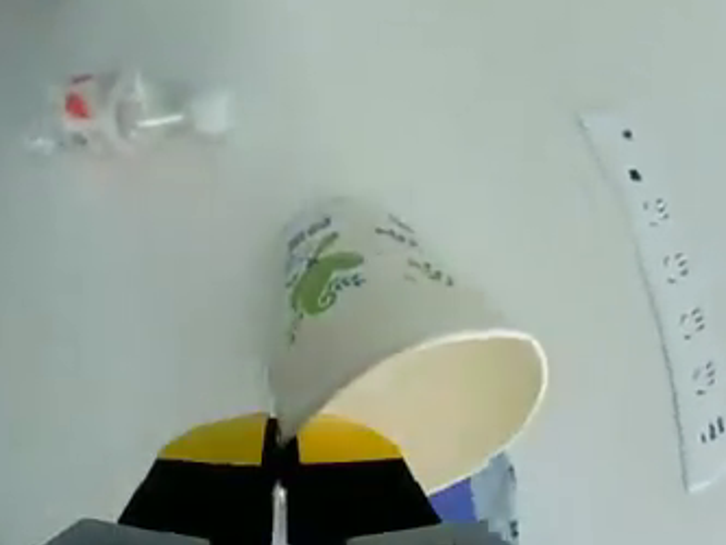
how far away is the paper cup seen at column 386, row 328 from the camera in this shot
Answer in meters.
0.099

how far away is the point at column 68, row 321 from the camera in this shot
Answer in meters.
0.273

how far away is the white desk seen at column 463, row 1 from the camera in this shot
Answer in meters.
0.326

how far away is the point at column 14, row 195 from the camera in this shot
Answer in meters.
0.293

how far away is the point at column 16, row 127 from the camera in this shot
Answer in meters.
0.307

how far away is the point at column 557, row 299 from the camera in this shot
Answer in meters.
0.275

